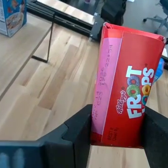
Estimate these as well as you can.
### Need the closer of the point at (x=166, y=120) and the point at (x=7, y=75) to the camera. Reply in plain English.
Checking the point at (x=166, y=120) against the point at (x=7, y=75), the one with less depth is the point at (x=166, y=120).

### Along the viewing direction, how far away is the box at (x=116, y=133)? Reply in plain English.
The box at (x=116, y=133) appears at a camera distance of 0.081 m.

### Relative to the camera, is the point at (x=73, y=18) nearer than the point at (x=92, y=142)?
no

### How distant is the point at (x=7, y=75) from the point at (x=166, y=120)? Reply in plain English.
Between the point at (x=166, y=120) and the point at (x=7, y=75), the distance is 0.279 m.

